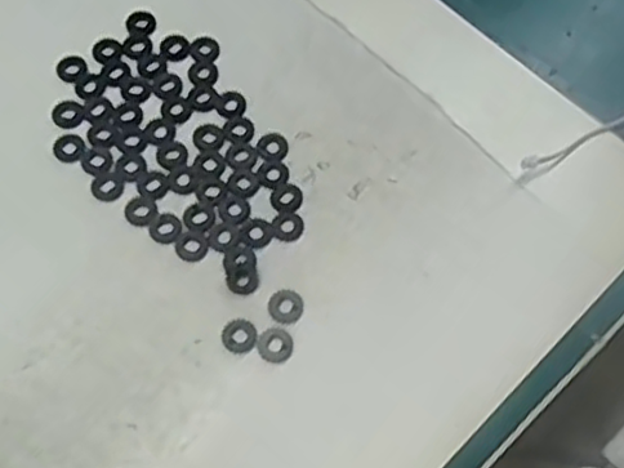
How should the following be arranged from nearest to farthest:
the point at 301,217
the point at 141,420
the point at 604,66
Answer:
the point at 141,420 → the point at 301,217 → the point at 604,66

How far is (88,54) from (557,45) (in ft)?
0.56

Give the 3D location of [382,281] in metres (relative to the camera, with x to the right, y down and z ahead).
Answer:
(0.022, 0.015, 0.260)

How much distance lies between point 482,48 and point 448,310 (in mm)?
102

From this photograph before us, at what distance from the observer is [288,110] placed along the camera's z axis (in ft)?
0.94

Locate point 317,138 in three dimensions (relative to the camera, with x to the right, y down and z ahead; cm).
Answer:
(0.2, -3.3, 28.3)

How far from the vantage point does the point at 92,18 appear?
0.975 ft

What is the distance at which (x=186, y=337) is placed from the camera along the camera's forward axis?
9.91 inches

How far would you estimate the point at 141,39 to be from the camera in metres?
0.30

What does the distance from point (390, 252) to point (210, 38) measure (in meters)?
0.10

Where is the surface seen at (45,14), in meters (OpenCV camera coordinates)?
(-0.097, -0.080, 0.298)

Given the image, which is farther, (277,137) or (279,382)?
(277,137)

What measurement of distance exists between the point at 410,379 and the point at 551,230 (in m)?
0.07

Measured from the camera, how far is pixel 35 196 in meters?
0.27

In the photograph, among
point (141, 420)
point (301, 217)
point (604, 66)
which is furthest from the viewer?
point (604, 66)

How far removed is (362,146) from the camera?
28.1 cm

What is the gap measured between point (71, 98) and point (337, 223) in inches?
4.04

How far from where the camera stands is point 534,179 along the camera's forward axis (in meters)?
0.28

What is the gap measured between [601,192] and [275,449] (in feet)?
0.45

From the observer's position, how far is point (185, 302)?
257mm

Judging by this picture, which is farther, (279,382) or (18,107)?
(18,107)

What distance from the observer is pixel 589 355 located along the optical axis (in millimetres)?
257
